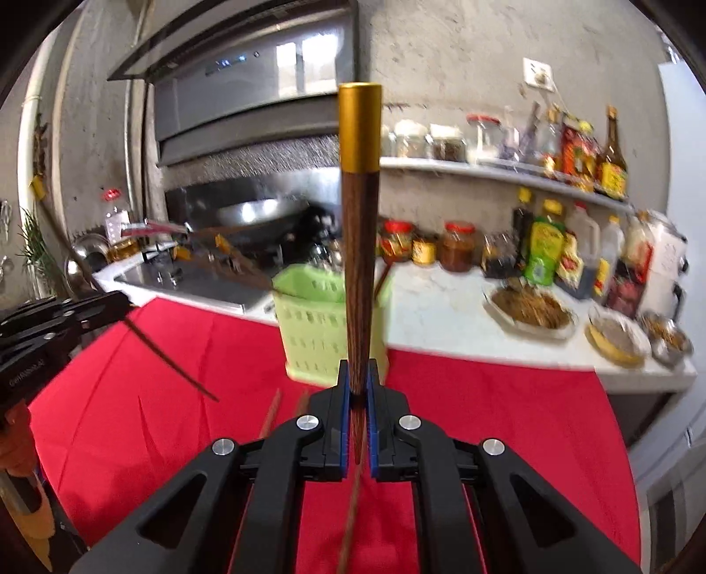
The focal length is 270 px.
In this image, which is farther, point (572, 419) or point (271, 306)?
point (271, 306)

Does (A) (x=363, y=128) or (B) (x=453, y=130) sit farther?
(B) (x=453, y=130)

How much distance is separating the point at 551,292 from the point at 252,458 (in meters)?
0.789

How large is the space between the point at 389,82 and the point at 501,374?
76.3cm

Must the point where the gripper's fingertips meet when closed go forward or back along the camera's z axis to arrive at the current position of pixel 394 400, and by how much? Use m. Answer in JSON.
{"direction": "back", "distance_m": 0.039}

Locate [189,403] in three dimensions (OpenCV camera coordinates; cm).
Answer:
(-23.5, 14.4, 31.2)

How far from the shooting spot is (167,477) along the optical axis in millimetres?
206

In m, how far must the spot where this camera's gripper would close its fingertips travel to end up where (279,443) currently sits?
0.068

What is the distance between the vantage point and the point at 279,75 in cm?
58.0

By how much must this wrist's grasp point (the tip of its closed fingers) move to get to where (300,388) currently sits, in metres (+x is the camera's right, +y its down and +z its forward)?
(-0.078, 0.083, 0.226)

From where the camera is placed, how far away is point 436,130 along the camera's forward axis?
54.1 centimetres

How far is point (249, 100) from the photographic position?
0.640 metres

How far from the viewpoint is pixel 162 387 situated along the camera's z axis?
330 millimetres

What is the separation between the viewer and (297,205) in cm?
77.4

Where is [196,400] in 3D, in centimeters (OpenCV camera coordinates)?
(-22.6, 14.0, 31.8)

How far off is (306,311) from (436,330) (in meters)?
0.268

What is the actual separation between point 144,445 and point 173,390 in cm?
10.6

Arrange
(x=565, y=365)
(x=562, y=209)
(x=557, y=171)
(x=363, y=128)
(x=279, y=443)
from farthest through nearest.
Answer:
1. (x=562, y=209)
2. (x=557, y=171)
3. (x=565, y=365)
4. (x=279, y=443)
5. (x=363, y=128)

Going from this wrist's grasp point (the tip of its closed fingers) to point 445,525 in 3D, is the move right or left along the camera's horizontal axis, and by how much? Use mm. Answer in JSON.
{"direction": "right", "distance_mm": 17}

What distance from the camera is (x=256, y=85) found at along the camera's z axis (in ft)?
1.999

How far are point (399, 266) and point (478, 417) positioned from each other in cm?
51.2

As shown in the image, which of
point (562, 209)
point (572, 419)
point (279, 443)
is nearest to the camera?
point (279, 443)

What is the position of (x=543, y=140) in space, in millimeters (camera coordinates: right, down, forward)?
(464, -398, 464)

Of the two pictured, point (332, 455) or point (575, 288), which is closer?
point (332, 455)

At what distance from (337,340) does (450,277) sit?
0.466m

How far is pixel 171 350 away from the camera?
1.337 ft

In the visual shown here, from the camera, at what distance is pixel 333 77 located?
1.834ft
